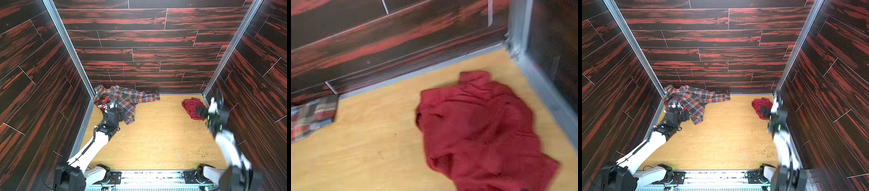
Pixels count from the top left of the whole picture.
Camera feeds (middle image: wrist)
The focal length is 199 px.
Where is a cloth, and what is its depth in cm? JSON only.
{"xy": [481, 140], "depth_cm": 30.2}
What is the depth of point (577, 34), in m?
0.317
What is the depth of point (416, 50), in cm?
50.2
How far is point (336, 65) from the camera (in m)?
0.506
